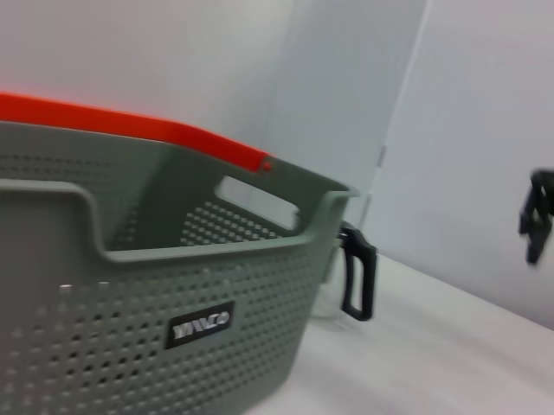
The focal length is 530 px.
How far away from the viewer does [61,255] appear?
25.1cm

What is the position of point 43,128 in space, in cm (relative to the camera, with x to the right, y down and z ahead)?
(-20.6, -7.5, 48.2)

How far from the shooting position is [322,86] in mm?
822

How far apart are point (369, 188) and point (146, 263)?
81.1 cm

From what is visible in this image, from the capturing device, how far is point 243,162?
554mm

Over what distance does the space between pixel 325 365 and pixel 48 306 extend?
360 mm

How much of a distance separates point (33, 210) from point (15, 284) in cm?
3.7

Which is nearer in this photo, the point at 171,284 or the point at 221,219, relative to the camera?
the point at 171,284

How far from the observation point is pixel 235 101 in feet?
2.229

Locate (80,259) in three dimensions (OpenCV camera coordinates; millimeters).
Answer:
(-93, 24, 258)

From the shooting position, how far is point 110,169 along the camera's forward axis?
21.44 inches

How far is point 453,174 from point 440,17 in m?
0.286

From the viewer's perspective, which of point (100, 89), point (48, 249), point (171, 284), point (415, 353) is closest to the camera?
point (48, 249)

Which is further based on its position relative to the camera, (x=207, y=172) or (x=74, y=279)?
(x=207, y=172)

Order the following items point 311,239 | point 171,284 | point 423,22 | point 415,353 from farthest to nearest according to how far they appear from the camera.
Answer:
point 423,22 → point 415,353 → point 311,239 → point 171,284

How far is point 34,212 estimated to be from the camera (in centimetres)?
23.2

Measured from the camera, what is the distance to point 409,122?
3.310ft

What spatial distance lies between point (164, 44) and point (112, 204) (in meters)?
0.181

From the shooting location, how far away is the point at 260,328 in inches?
15.88

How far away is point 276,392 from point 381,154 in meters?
0.663

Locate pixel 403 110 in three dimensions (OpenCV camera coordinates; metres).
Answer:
(0.255, -0.194, 1.015)

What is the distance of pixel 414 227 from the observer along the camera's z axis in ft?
3.322

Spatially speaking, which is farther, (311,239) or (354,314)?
(354,314)
